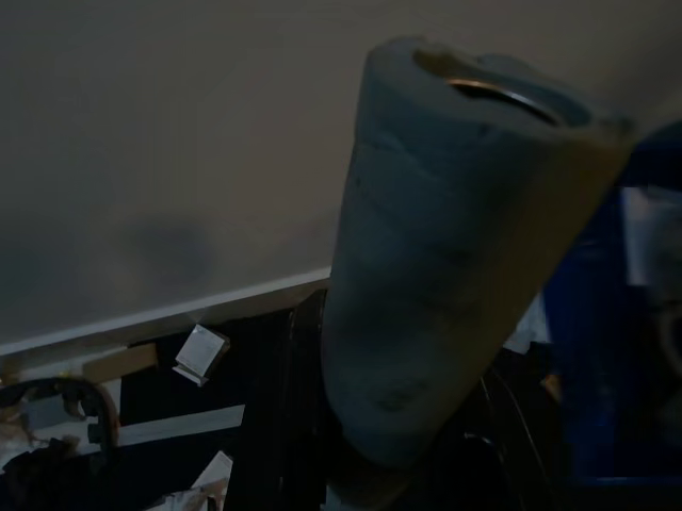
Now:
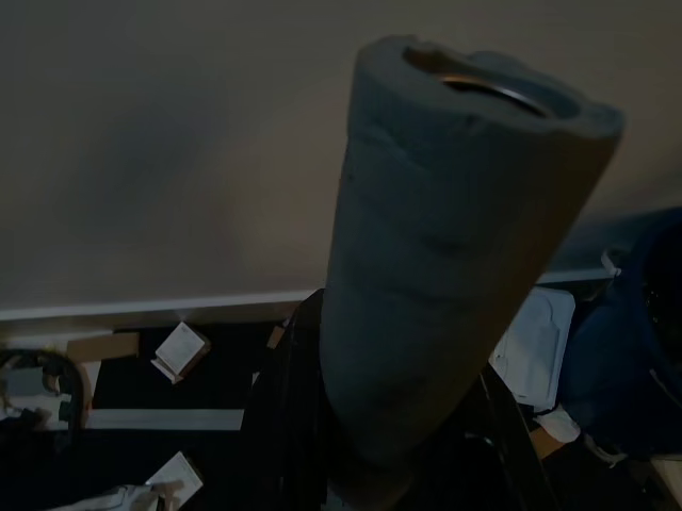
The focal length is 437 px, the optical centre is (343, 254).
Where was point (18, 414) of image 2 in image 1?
[46, 445]
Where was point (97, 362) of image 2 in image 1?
[117, 379]
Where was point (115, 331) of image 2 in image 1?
[130, 346]
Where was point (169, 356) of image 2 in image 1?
[191, 360]
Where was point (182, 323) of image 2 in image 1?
[198, 325]
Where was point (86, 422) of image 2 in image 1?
[118, 440]
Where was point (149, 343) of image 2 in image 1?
[167, 351]
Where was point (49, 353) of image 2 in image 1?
[65, 380]
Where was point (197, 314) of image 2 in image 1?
[212, 313]
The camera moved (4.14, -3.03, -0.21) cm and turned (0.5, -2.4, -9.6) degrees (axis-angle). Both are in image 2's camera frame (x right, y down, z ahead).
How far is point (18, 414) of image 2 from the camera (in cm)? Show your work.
Same point in image 1: (46, 445)
Lens distortion: small
Corrected for the turn = (46, 445) rotated by (-0.5, 2.4, 9.6) degrees = (44, 395)
Shift in x = 44 - 18 = 26 px
Pixels from centre = 44 - 343 = -299 px
Depth = (focal length × move right - pixels from centre × move ahead) / shift = (437 × 4.14 - (-299) × (-0.21)) / 26 = (1809.18 - 62.79) / 26 = 1746.39 / 26 = 67.2 cm
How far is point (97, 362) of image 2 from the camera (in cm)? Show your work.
Same point in image 1: (117, 379)
Lens distortion: small
Corrected for the turn = (117, 379) rotated by (-0.5, 2.4, 9.6) degrees = (122, 343)
Shift in x = 122 - 97 = 25 px
Pixels from centre = 122 - 343 = -221 px
Depth = (focal length × move right - pixels from centre × move ahead) / shift = (437 × 4.14 - (-221) × (-0.21)) / 25 = (1809.18 - 46.41) / 25 = 1762.77 / 25 = 70.5 cm
